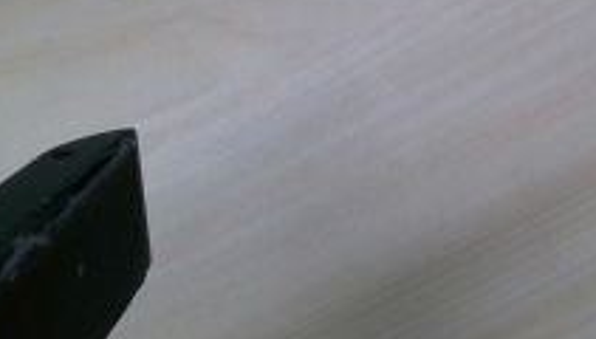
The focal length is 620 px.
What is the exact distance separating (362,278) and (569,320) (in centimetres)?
5.4

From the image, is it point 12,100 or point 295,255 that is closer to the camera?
point 295,255

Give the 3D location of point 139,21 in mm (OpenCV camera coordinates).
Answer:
(-48, -46, 193)

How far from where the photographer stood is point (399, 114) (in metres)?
0.174

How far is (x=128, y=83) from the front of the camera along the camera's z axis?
0.187 metres

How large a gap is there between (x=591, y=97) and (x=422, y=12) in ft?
0.186

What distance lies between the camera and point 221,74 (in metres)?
0.184

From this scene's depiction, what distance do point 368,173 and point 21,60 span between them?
0.360ft

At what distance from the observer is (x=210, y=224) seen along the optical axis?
172mm

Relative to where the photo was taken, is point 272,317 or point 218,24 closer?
point 272,317

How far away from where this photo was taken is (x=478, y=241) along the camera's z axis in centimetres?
16.1

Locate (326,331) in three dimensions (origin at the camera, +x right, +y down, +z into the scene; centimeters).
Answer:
(0.8, 4.1, 15.9)

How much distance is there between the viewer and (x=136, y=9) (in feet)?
0.639

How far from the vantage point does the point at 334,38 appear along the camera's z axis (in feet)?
0.601

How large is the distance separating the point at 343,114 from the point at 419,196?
3.2cm

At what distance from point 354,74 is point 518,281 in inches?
2.90

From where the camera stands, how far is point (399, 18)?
18.2 centimetres

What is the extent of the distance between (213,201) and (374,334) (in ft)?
0.183

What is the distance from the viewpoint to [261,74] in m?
0.183

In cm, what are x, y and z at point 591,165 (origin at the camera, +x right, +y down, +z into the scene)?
(8.2, -0.1, 16.2)
